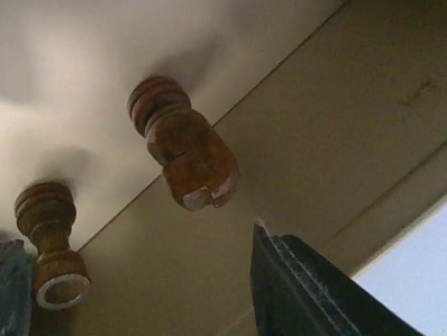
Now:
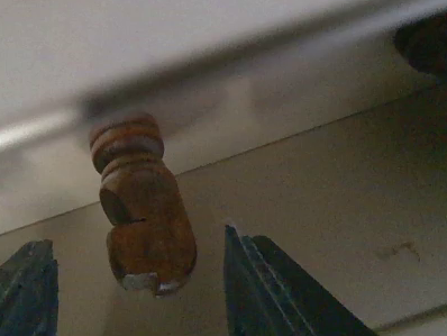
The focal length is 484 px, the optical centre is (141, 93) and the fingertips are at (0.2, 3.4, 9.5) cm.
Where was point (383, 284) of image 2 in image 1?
[416, 124]
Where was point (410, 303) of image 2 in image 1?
[443, 130]
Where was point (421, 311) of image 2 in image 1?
out of view
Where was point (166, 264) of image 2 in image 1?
[212, 177]
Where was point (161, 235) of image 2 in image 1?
[201, 158]
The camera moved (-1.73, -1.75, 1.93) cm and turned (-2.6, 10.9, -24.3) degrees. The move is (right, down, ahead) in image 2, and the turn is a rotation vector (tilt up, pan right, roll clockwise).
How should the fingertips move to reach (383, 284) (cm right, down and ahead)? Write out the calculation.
Match in image 1: (416, 124)
Lens distortion: small
Without the rotation = (416, 124) rotated by (2.6, -10.9, 24.3) degrees = (277, 184)
Shift in x = 277 − 383 = -106 px
Pixels from centre = 277 − 141 = 136 px
Depth = (focal length × move right − pixels from centre × move ahead) / shift = (484 × (-1.73) − 136 × 1.93) / (-106) = (-837.32 − 262.48) / (-106) = -1099.8 / (-106) = 10.4 cm
Right of the camera = (x − centre x) × depth / focal length = (383 − 141) × 10.4 / 484 = 5.2 cm
Down from the camera = (y − centre y) × depth / focal length = (284 − 93) × 10.4 / 484 = 4.1 cm
From the fingertips = (right, down, depth) − fingertips = (5.2, 4.1, 10.4) − (0.2, 3.4, 9.5) = (5.0, 0.7, 0.9) cm
Between the fingers? no
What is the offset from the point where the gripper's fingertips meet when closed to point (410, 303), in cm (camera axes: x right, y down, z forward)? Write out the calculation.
Match in image 1: (443, 130)
Lens distortion: small
Without the rotation = (443, 130) rotated by (2.6, -10.9, 24.3) degrees = (296, 198)
Shift in x = 296 − 410 = -114 px
Pixels from centre = 296 − 141 = 155 px
Depth = (focal length × move right − pixels from centre × move ahead) / shift = (484 × (-1.73) − 155 × 1.93) / (-114) = (-837.32 − 299.15) / (-114) = -1136.47 / (-114) = 10.0 cm
Right of the camera = (x − centre x) × depth / focal length = (410 − 141) × 10.0 / 484 = 5.6 cm
Down from the camera = (y − centre y) × depth / focal length = (303 − 93) × 10.0 / 484 = 4.3 cm
From the fingertips = (right, down, depth) − fingertips = (5.6, 4.3, 10.0) − (0.2, 3.4, 9.5) = (5.4, 0.9, 0.5) cm
Between the fingers? no
